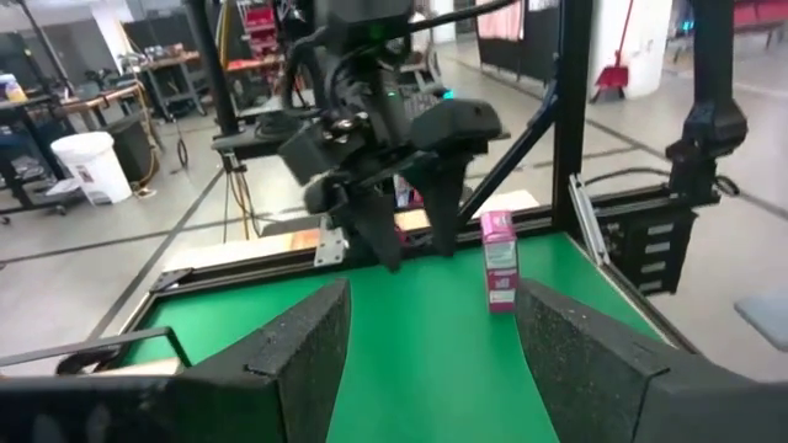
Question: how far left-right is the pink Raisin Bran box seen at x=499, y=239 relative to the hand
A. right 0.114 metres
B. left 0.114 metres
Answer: A

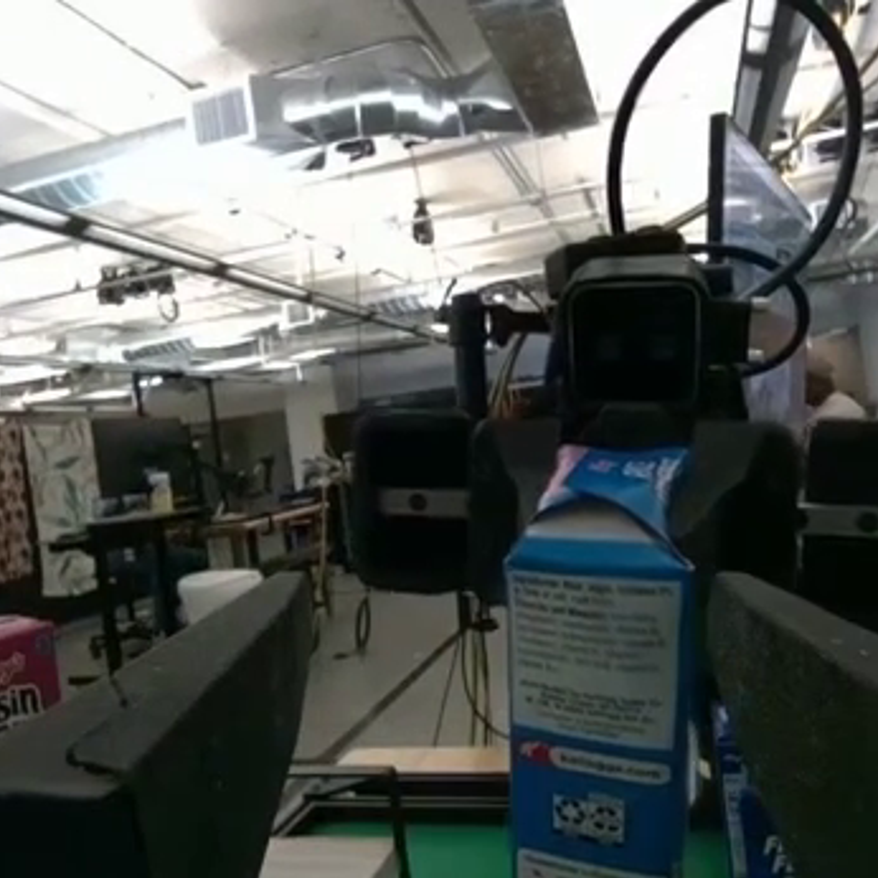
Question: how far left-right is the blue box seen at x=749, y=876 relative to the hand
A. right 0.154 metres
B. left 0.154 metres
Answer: A

